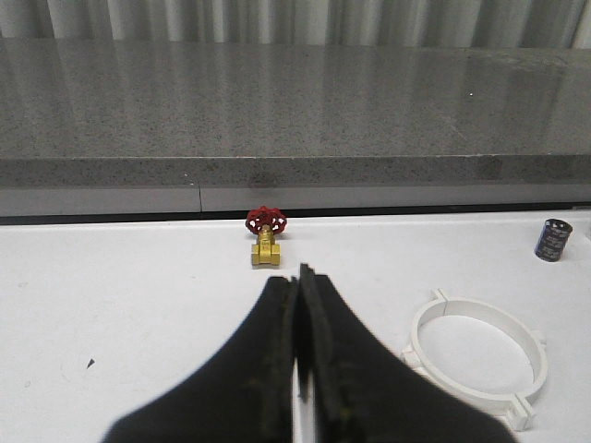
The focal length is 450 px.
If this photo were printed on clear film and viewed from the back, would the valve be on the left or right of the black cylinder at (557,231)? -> right
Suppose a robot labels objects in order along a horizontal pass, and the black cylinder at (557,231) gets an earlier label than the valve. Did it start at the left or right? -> right
